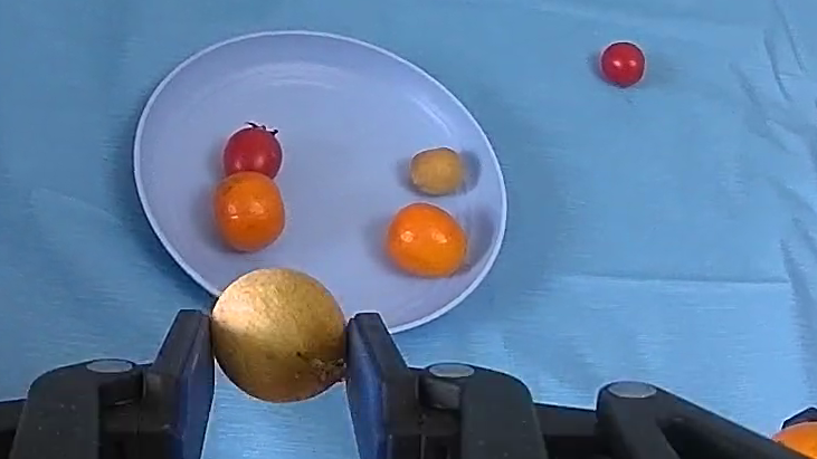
Jaw opening for the orange at column 428, row 244 in cm? A rough figure will do.
Answer: 4
Determine whether the red fruit at column 254, row 147 or the tan-yellow fruit at column 279, row 324 is closer to the camera.
Answer: tan-yellow fruit
